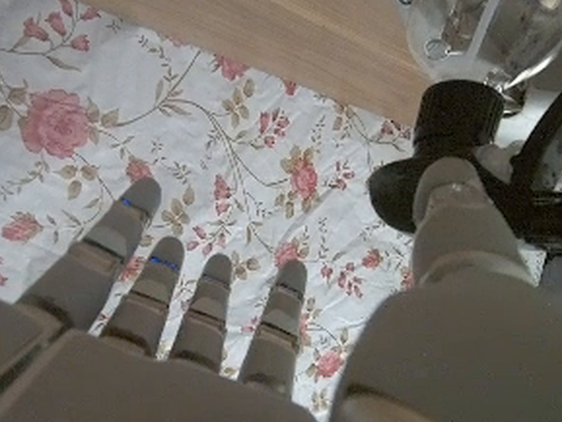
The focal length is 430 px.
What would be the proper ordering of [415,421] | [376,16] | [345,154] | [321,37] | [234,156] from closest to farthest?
[415,421], [376,16], [321,37], [234,156], [345,154]

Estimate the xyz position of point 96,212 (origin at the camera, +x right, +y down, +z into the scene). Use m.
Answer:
(-0.254, 0.003, 0.568)

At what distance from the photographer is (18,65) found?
20.18 inches

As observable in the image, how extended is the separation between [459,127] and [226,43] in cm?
48.9

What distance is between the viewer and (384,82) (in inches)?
26.66

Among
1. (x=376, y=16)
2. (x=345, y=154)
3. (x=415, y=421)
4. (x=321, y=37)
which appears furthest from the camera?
(x=345, y=154)

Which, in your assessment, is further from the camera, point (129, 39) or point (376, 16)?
point (129, 39)

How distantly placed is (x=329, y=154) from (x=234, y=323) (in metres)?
0.311

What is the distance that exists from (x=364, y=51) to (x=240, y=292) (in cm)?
36.3

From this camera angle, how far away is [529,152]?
160mm

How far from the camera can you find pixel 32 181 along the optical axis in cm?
52.0

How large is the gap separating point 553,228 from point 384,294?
0.713 meters

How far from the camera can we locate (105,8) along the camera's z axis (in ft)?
1.801

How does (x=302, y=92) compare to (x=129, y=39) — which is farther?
(x=302, y=92)

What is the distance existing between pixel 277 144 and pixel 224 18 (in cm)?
21.5

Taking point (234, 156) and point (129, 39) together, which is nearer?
point (129, 39)

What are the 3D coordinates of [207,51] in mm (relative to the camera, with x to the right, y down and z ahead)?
(-110, -209, 641)

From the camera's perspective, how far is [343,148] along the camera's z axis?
0.781 m

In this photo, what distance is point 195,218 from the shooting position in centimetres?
64.3

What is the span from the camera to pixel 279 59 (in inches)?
25.26

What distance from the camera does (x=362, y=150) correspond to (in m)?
0.803

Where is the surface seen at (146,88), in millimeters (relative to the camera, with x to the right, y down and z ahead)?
(-188, -154, 599)

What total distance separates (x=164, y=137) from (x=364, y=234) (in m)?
0.397
